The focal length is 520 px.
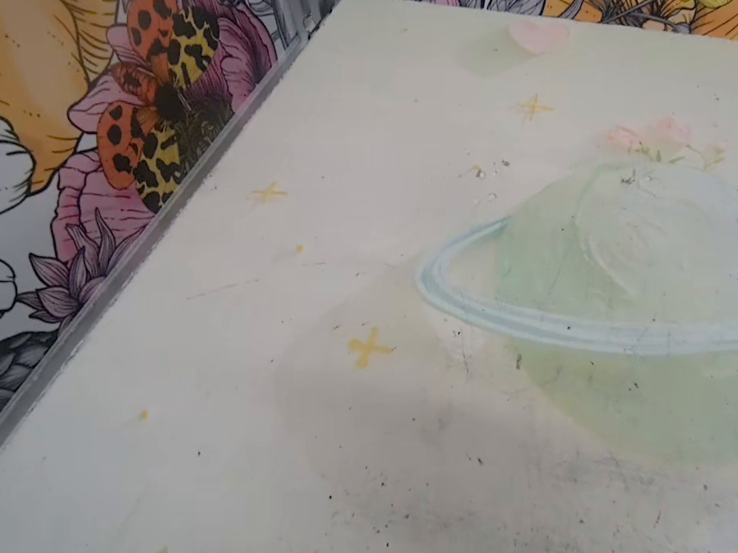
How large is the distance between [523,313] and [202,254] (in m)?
0.195

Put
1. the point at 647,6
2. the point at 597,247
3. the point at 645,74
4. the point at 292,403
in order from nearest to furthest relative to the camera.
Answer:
the point at 292,403 → the point at 597,247 → the point at 645,74 → the point at 647,6

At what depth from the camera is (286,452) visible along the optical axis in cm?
25.7

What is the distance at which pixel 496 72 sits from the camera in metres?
0.412

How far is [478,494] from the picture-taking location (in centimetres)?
22.5

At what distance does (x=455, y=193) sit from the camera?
34.0cm

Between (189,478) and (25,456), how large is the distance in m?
0.082

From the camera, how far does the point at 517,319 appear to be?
0.275m

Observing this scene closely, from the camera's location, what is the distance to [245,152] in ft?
1.307

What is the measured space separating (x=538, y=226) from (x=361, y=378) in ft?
0.453

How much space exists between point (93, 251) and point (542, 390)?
1.025 feet

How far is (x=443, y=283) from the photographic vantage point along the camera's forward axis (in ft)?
0.979

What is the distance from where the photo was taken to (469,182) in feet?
1.127

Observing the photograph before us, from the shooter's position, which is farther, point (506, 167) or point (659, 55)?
point (659, 55)

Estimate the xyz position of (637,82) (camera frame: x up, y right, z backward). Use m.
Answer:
(0.141, 0.208, -0.377)

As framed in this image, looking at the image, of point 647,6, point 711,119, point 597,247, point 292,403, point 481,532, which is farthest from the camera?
point 647,6

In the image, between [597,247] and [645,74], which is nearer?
[597,247]

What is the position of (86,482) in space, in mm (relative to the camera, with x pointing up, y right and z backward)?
(-89, -124, -269)

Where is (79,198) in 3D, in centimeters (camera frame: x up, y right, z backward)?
(4.6, -17.7, -38.4)

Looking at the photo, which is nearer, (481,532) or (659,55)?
(481,532)

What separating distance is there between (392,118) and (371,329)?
0.571 ft

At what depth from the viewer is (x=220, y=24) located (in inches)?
18.56

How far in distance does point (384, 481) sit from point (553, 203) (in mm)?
189
